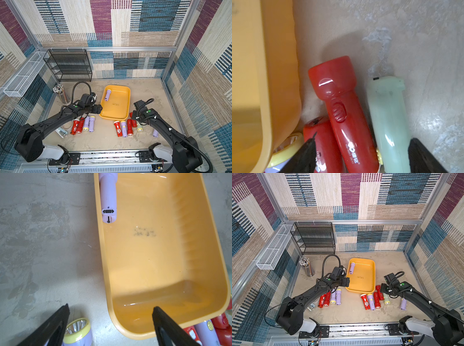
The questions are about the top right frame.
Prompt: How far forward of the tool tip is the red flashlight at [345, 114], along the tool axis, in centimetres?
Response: Roughly 4.0 cm

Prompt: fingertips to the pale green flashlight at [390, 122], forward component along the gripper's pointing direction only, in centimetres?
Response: Roughly 3.6 cm

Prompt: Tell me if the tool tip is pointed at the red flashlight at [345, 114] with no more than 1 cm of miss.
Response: No

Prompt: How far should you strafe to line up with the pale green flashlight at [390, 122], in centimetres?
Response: 2.6 cm right

